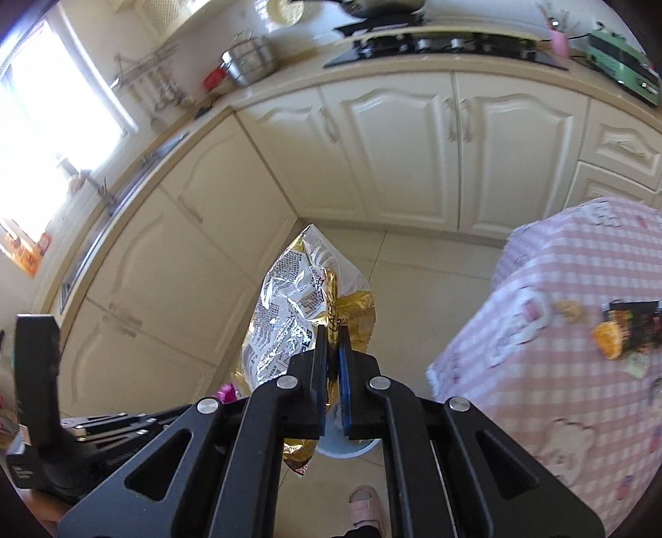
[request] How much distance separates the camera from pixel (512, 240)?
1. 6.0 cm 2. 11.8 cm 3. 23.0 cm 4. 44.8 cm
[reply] 4.
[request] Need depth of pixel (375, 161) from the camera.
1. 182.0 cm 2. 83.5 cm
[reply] 2.
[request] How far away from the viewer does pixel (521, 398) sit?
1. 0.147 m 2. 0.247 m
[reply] 1.
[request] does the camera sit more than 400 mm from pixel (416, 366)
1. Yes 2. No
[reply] 1.
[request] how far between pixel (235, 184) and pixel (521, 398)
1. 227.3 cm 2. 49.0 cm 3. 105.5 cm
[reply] 3.
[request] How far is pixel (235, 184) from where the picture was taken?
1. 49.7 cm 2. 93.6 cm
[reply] 2.
